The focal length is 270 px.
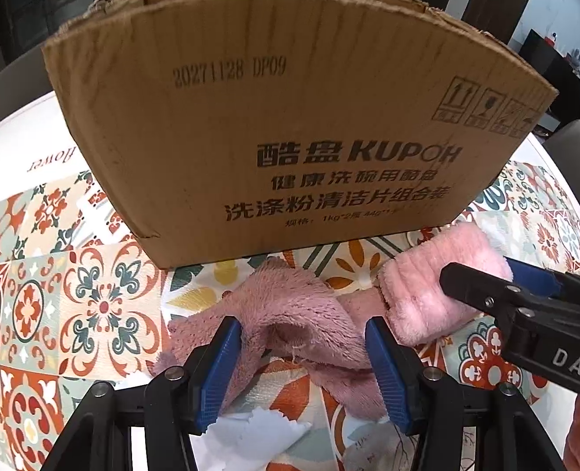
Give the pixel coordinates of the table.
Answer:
[556,229]

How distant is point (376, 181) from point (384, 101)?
4.9 cm

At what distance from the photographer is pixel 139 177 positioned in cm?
8.9

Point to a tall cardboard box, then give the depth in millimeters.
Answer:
(289,131), 90 millimeters

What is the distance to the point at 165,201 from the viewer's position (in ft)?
0.345

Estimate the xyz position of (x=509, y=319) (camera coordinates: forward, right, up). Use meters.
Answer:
(0.070, 0.079, -0.029)

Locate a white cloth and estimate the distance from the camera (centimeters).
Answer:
(258,442), 10.5 centimeters

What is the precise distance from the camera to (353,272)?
0.176m

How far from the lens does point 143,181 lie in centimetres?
9.2

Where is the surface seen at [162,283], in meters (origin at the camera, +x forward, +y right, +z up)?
(0.161, -0.084, -0.030)

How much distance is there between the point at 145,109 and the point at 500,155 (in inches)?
7.05

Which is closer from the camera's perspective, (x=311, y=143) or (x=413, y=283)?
(x=311, y=143)

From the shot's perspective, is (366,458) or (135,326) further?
(135,326)

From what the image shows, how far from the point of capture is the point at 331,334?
10.5cm

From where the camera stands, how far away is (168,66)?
5.8cm

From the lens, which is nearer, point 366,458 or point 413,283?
point 366,458

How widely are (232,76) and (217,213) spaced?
0.223 ft

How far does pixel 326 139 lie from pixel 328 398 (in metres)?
0.135

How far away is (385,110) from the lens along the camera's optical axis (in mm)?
87

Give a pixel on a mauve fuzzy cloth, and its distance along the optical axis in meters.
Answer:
(293, 311), 0.108 meters

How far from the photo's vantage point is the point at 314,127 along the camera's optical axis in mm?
90
